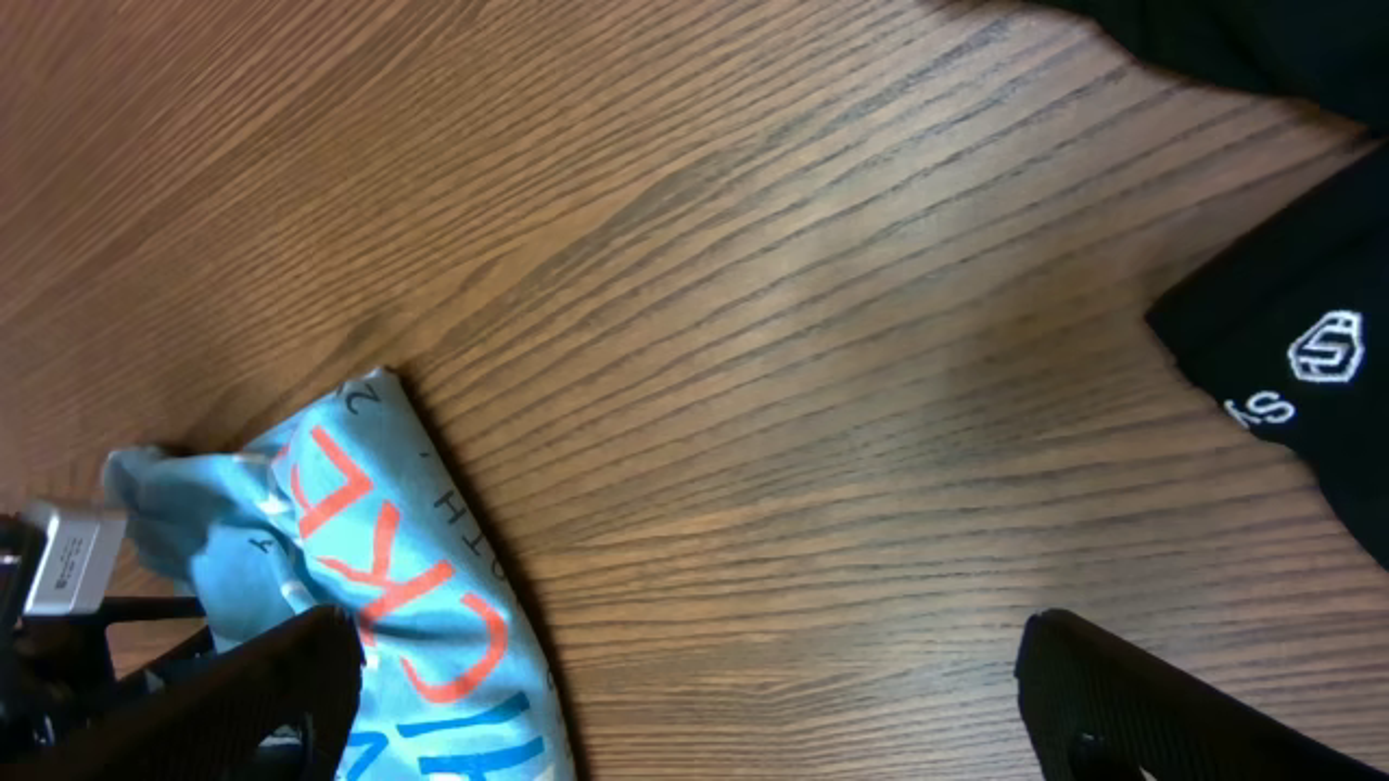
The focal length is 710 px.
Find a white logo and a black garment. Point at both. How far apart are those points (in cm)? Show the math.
White logo: at (1329, 348), depth ~ 17.0 cm
Black garment: at (1275, 46), depth ~ 16.4 cm
Difference in the image plane ~ 7.3 cm
Depth difference = 17.0 - 16.4 = 0.6 cm
Total distance = sqrt(difference in the image plane**2 + depth difference**2) = sqrt(7.3**2 + 0.6**2) = 7.3 cm
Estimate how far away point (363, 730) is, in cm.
29.1
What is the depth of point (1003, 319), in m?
0.213
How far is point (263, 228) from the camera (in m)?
0.315
